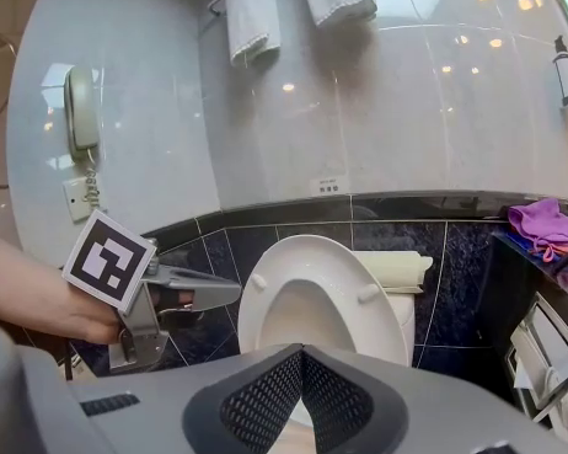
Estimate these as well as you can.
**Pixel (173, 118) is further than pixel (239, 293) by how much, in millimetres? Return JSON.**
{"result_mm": 278}

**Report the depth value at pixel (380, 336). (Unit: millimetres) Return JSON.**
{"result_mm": 251}

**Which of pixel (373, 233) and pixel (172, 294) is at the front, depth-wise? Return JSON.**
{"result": "pixel (172, 294)"}

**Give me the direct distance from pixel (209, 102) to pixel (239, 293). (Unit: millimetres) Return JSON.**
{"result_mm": 650}

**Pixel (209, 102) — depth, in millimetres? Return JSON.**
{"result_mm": 577}

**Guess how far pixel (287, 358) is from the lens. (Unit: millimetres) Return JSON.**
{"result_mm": 82}

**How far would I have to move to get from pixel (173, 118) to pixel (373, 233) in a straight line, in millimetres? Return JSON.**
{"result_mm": 672}

